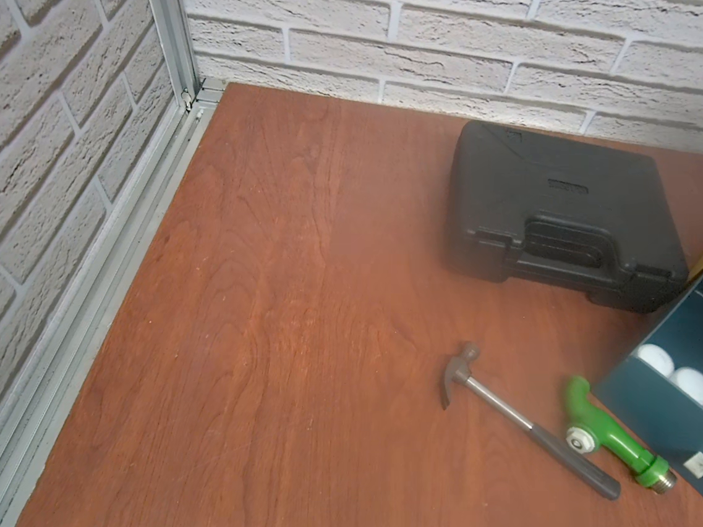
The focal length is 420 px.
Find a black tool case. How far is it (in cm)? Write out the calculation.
Position in the image: (558, 206)
Edge pixels: (450, 193), (679, 242)
Apparent size = √((679 - 450)² + (242 - 193)²) = 234 px
Physical size ≈ 23.2 cm
Depth = focal length · physical size / apparent size = 420 · 23.2 / 234 = 41.6 cm
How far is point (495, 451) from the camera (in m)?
0.36
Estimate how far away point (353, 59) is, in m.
0.60
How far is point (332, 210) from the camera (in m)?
0.49
